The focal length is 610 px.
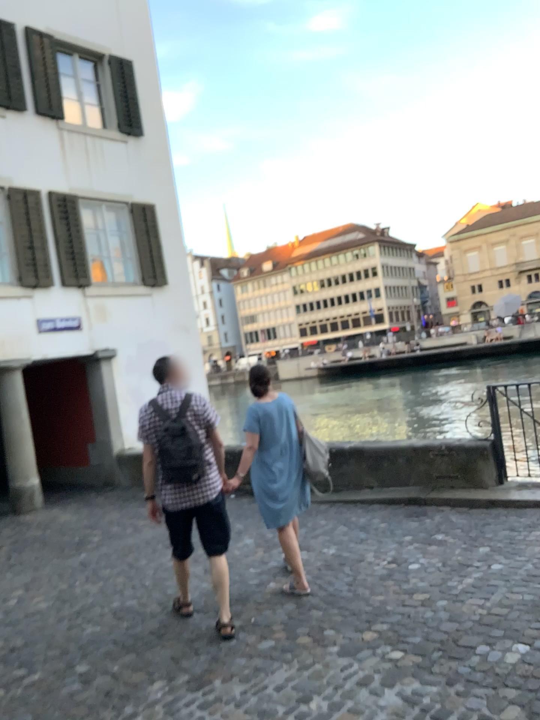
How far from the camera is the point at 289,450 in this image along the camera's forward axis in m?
4.25

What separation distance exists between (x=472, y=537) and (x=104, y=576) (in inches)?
119

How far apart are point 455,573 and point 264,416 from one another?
1.68 m

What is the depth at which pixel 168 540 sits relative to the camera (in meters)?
3.90

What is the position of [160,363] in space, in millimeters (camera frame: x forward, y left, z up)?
(3814, 679, -67)

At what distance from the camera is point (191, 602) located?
4199mm

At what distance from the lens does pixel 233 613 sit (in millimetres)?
3928

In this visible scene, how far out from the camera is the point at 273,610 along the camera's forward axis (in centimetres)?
389

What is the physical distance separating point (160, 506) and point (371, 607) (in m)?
1.43

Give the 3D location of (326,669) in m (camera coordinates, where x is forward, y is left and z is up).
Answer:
(3.03, -0.29, -1.58)

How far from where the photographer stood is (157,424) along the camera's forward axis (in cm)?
368

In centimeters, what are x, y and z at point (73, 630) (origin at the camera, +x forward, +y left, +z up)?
(396, 127, -181)

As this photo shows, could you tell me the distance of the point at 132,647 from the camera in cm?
360

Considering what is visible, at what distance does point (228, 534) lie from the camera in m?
3.98

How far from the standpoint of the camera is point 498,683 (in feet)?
8.87
